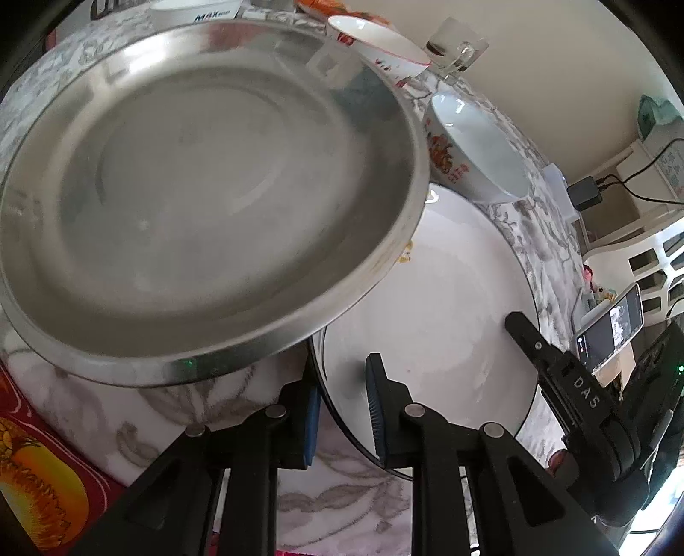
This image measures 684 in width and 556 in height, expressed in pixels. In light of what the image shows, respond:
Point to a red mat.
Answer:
(38, 478)

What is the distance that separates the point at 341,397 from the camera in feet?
0.39

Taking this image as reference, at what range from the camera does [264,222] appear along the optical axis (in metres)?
0.11

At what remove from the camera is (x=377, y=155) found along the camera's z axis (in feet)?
0.40

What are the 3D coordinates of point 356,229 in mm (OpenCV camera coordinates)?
(6, -26, 104)

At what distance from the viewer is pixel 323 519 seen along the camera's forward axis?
0.11 meters

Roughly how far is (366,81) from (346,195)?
8.5 centimetres

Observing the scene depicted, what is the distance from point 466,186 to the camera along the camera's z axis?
0.548 feet

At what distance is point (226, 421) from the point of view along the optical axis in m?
0.11

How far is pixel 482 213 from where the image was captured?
0.567 ft

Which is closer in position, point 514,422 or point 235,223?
point 235,223

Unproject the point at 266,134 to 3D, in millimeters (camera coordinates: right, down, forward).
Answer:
(-41, -88, 122)

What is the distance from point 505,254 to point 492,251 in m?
0.01

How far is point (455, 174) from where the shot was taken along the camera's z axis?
0.16m

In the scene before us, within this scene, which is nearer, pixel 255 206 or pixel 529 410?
pixel 255 206

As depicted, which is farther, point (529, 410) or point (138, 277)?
point (529, 410)

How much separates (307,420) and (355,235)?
0.07m

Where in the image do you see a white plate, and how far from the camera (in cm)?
[449,299], 16.8 cm

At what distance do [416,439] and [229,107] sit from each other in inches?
7.33

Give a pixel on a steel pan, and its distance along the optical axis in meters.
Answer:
(192, 192), 0.103 meters
